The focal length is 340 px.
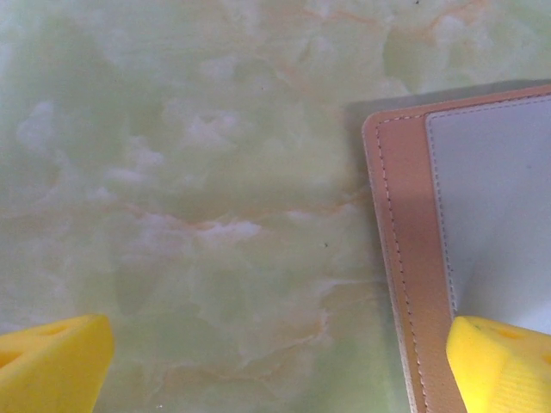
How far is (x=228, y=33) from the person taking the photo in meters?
0.10

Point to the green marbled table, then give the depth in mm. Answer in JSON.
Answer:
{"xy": [189, 172], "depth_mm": 100}

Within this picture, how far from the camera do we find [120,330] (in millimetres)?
99

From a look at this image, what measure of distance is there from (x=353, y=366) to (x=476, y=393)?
0.109 ft

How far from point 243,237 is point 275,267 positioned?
1.3 centimetres

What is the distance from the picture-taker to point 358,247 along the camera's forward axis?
0.10 metres

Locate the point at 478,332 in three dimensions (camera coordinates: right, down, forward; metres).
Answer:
(0.048, 0.030, 0.079)

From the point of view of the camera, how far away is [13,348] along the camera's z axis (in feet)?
0.23

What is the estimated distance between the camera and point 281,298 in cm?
10.1

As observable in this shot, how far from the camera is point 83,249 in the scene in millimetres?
99

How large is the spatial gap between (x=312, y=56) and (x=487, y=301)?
92mm

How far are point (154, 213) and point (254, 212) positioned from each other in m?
0.03

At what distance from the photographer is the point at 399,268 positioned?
10.1 cm

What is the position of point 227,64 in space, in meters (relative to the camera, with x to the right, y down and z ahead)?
(-0.014, -0.042, 0.101)

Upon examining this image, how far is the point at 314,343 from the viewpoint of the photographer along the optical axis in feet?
0.33

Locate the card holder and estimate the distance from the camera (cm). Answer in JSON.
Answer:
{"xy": [405, 259], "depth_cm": 10.1}
